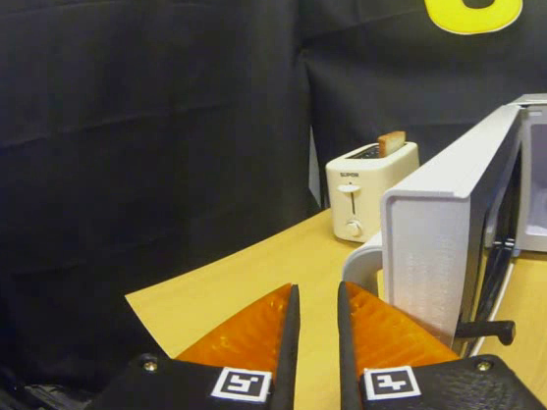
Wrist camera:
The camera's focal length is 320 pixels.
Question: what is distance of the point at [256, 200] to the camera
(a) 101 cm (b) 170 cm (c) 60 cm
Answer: a

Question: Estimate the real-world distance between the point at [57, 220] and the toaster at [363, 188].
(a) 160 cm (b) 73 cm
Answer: b

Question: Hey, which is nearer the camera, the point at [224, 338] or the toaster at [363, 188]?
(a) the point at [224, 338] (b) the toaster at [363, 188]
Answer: a

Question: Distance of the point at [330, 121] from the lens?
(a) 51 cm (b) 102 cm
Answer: b

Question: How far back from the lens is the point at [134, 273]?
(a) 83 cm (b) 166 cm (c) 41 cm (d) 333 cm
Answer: a

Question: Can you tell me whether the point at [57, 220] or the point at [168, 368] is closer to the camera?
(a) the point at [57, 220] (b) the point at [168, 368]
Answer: b

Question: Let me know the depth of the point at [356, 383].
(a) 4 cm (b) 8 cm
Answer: b

